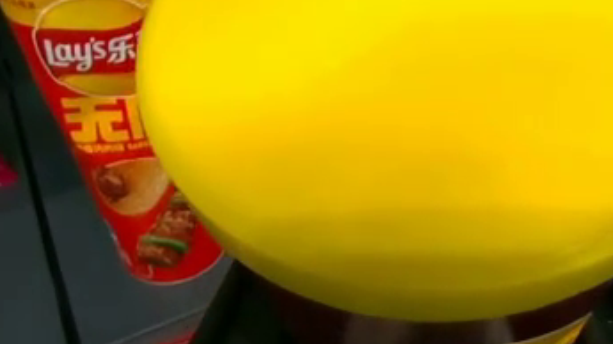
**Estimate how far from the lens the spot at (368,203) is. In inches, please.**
Approx. 2 in

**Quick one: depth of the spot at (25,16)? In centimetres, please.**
Approx. 24 cm

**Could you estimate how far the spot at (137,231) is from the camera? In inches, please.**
Approx. 13 in

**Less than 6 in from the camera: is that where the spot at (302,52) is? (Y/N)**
Y

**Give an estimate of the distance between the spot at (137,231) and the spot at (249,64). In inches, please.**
Approx. 11 in

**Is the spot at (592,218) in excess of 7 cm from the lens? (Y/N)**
N

